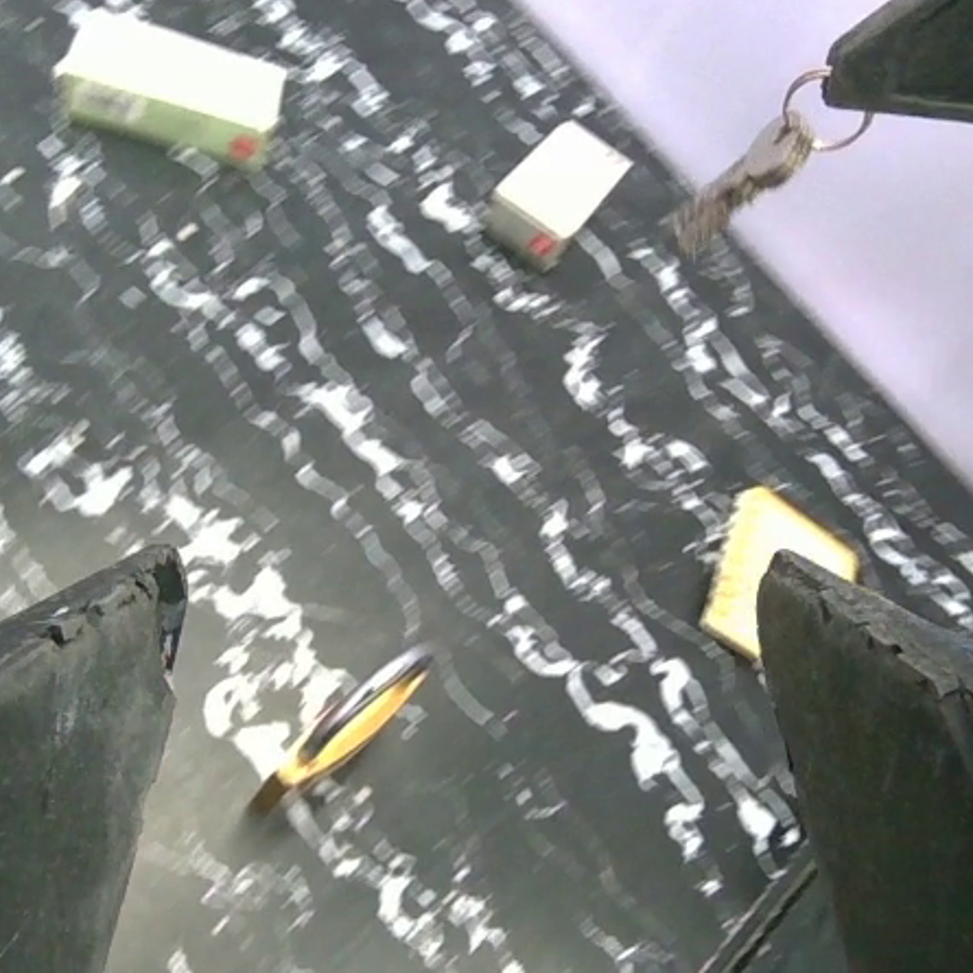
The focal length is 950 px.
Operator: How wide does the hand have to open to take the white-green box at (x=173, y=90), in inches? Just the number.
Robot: 2.6
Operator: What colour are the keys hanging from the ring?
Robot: The keys are a silvery grey-brown colour.
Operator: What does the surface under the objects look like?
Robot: It is a dark surface with wavy, broken white streaks running across it.
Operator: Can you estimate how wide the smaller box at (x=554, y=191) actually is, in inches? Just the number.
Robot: 2.3
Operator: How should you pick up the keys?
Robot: Grip them gently by the ring.
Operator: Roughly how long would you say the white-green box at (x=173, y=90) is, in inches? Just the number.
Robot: 4.6
